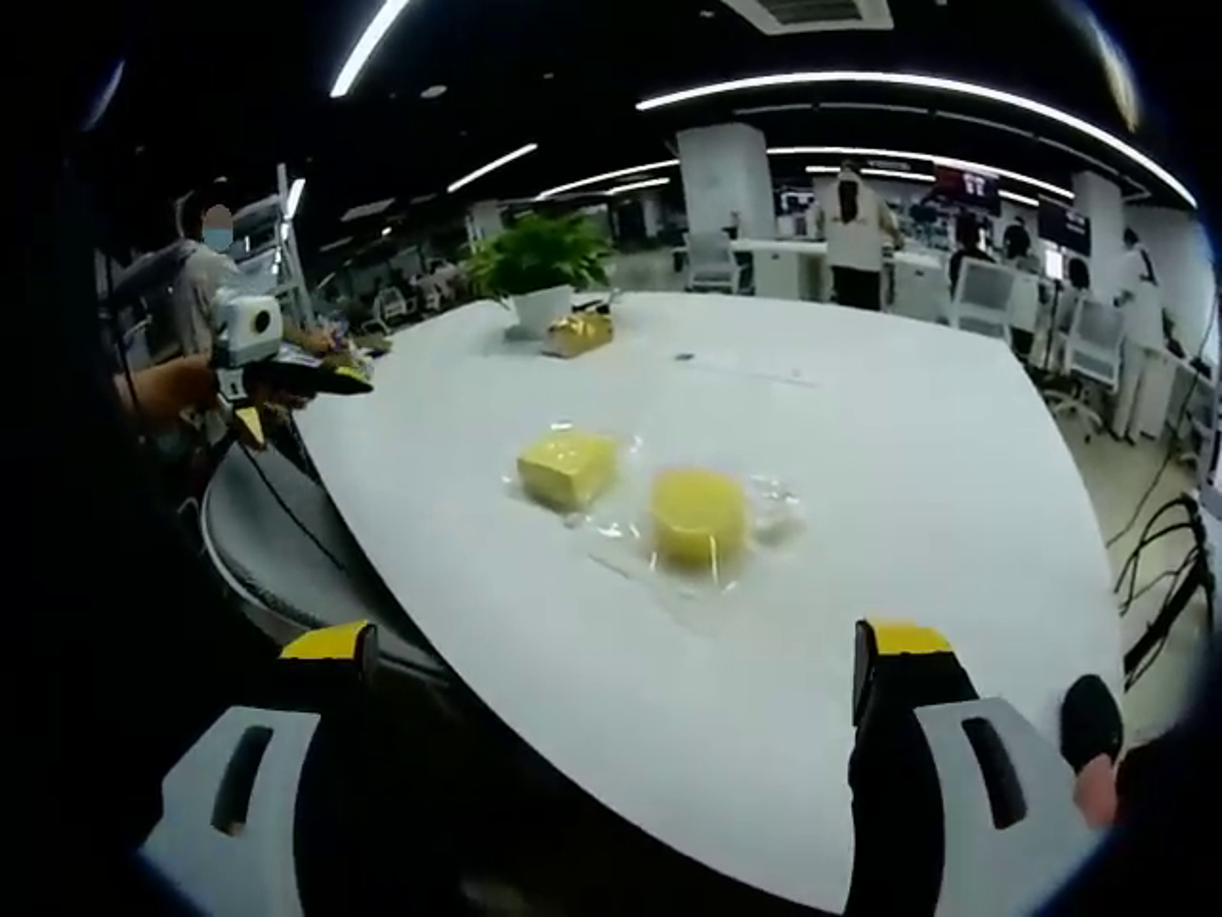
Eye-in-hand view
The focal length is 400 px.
Someone ordered these by distance from the lens, farthest first: the potted plant, then the rectangular yellow block located at (x=566, y=469). Is that correct or wrong?

Correct

In a re-render with exponential distance fog, which would show weaker contrast, the round yellow block located at (x=697, y=507) or the potted plant?

The potted plant

